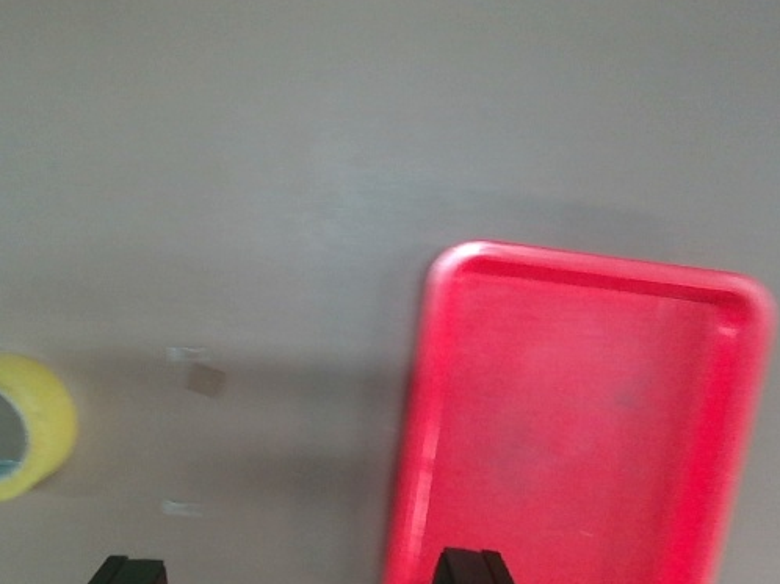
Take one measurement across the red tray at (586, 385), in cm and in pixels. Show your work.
Actual size ≈ 26.6 cm
Edge pixels: (406, 433), (733, 482)
Size in pixels = √((733 − 406)² + (482 − 433)²) = 331 px
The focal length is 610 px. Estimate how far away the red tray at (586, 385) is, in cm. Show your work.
Distance = focal length × actual size / size in pixels = 610 × 26.6 / 331 = 49.0 cm
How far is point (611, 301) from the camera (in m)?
0.48
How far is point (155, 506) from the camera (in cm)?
50.8
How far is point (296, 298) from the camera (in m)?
0.48
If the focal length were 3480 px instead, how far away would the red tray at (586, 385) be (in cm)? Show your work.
Distance = focal length × actual size / size in pixels = 3480 × 26.6 / 331 = 279.7 cm
